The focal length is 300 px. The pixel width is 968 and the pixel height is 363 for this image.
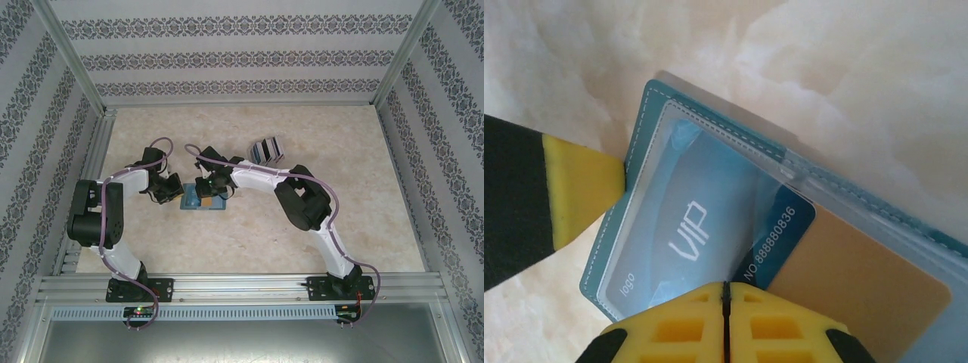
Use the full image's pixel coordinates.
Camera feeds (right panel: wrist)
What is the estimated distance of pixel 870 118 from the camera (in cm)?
8.1

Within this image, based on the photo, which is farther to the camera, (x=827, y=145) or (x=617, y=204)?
(x=617, y=204)

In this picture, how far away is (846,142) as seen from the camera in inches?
3.33

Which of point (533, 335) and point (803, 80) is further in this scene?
point (533, 335)

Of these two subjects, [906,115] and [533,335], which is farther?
[533,335]

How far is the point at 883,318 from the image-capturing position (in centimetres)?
7.6

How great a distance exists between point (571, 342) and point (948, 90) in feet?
0.638

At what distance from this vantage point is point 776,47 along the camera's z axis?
91mm

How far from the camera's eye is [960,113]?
0.072 m

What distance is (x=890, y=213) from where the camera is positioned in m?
0.081

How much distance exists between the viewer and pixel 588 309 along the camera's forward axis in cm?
14.7

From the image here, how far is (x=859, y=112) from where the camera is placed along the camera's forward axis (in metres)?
0.082

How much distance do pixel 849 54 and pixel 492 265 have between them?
11.2 centimetres

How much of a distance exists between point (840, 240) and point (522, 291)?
0.185 m

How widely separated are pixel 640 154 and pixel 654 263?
0.042m

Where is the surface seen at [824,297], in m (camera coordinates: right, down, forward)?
(0.027, 0.031, 0.081)

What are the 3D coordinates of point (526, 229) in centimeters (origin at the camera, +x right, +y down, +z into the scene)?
(-5.6, 1.2, 8.2)
